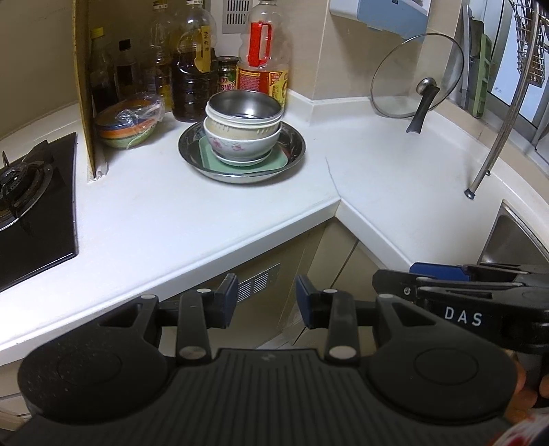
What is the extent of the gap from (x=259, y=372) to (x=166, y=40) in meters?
0.615

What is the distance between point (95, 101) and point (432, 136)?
3.032 ft

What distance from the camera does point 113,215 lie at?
327 mm

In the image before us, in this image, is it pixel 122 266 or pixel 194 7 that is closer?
pixel 122 266

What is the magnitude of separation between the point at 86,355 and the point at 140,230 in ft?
0.962

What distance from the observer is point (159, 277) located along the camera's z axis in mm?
273

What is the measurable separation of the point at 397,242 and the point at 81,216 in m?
0.477

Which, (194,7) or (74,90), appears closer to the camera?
(194,7)

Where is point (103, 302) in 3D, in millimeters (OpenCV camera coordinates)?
(-190, 99, 238)

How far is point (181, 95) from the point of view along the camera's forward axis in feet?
1.586

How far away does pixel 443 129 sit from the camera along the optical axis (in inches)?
25.87

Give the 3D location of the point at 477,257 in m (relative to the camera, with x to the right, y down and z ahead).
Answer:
(0.361, 0.071, 0.329)

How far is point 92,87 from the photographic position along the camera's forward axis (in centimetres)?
43.2

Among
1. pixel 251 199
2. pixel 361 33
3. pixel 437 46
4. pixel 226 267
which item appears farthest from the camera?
pixel 437 46

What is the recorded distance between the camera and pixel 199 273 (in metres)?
0.300

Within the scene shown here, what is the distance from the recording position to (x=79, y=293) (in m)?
0.240

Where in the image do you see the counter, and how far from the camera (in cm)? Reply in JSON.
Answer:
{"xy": [144, 206], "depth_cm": 34.4}

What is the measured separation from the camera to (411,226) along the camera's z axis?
1.182 feet
